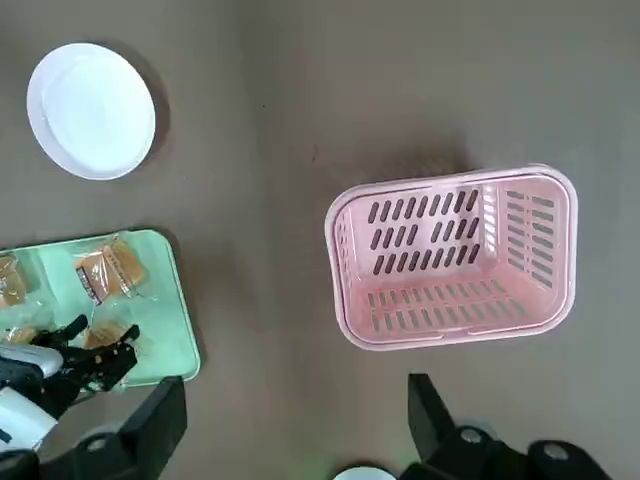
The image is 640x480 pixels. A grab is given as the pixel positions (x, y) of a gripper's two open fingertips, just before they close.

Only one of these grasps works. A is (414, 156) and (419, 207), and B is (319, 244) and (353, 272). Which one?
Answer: A

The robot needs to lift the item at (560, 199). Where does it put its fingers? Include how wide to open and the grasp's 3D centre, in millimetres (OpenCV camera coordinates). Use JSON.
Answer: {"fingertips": [[435, 165], [436, 193]], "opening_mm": 32, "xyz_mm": [134, -72, 451]}

